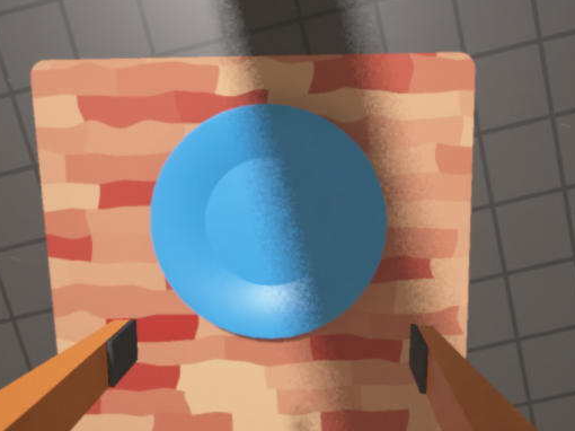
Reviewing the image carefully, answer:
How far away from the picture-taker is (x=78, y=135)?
1.211 ft

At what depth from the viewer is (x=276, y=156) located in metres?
0.359

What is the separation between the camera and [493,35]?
1.140 ft

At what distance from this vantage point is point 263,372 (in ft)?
1.261

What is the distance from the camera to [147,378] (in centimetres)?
38.9

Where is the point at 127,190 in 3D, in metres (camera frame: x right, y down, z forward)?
(-0.114, -0.018, 0.372)

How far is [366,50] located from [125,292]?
9.67 inches

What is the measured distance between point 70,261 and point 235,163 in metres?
0.142

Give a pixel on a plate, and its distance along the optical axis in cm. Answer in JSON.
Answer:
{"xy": [268, 220], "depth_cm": 36.6}

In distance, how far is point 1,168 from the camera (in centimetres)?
37.5

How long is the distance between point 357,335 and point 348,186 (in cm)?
11.3

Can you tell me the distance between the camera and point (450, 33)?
349 millimetres

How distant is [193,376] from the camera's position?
1.271 ft

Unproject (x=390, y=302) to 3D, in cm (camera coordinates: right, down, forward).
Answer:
(7.6, 6.5, 37.3)

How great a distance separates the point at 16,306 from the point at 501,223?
36.2 cm

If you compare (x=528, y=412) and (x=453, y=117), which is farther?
(x=528, y=412)
